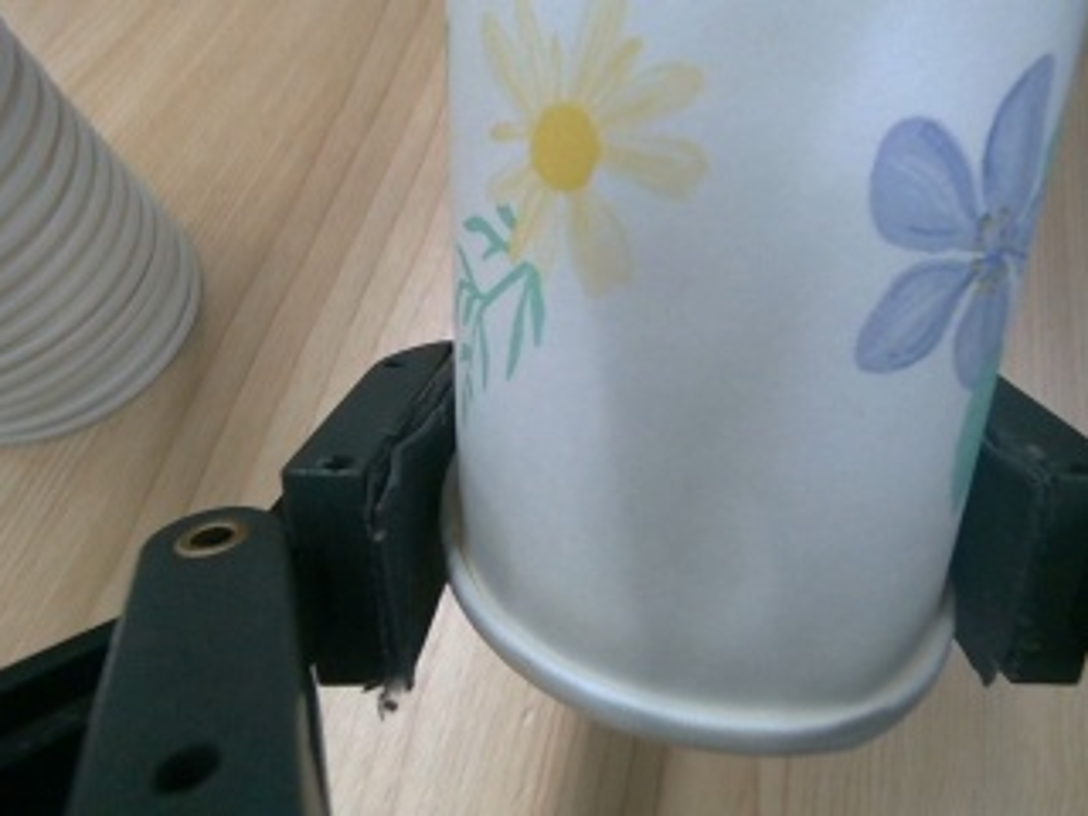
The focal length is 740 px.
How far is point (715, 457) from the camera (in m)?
0.06
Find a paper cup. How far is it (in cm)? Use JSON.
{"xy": [49, 253], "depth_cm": 14.3}
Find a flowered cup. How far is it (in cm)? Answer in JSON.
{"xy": [753, 168], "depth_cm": 4.8}
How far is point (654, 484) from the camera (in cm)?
5.7
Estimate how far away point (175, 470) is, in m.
0.17
